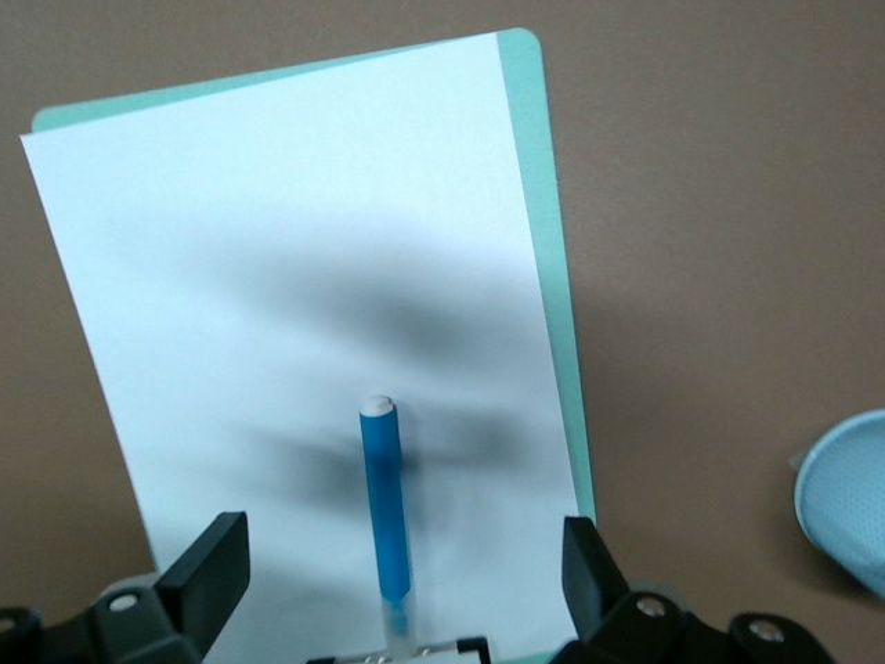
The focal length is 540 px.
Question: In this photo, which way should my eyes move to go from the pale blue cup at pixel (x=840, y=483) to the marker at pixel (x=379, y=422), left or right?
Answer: Left

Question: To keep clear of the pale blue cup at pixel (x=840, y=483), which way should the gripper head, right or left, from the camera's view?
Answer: Left

